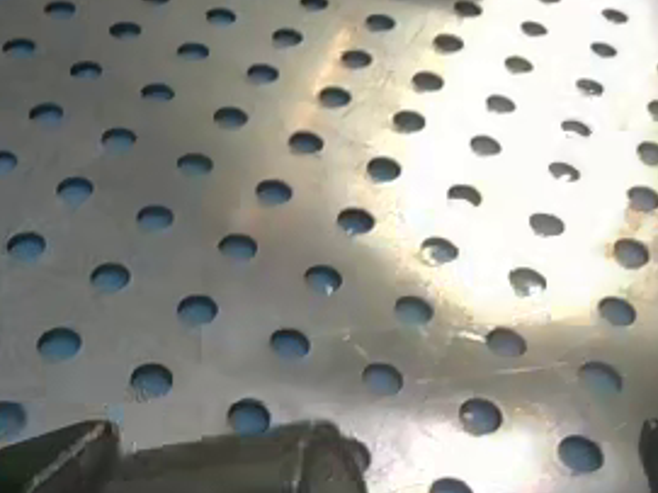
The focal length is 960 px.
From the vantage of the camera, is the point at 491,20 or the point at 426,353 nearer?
the point at 426,353

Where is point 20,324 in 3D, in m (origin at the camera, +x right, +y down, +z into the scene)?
(-0.043, 0.011, 0.130)

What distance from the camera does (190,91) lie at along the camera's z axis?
0.572 feet

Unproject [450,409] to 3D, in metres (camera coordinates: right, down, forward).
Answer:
(0.017, 0.023, 0.130)

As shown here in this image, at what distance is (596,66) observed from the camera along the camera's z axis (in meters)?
0.198

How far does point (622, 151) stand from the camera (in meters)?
0.179

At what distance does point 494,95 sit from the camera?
0.612 ft

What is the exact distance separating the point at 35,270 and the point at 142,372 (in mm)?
24

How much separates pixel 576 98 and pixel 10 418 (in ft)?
0.406

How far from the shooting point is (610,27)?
0.688ft

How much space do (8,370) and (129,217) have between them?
3.4 cm

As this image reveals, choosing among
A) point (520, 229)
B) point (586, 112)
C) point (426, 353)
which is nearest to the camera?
point (426, 353)

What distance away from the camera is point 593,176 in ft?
0.567

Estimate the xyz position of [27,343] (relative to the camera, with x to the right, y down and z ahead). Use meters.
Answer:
(-0.041, 0.013, 0.128)

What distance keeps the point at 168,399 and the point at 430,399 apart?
1.42 inches

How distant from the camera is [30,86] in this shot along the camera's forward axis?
169 millimetres

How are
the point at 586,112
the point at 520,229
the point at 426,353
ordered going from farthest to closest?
the point at 586,112 > the point at 520,229 > the point at 426,353

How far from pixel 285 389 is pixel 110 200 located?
4.5 cm

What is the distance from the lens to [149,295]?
0.452 ft

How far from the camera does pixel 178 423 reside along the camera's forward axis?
12.2 centimetres

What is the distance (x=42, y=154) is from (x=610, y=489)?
102 millimetres

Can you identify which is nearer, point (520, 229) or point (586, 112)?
point (520, 229)

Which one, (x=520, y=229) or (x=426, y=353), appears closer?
(x=426, y=353)
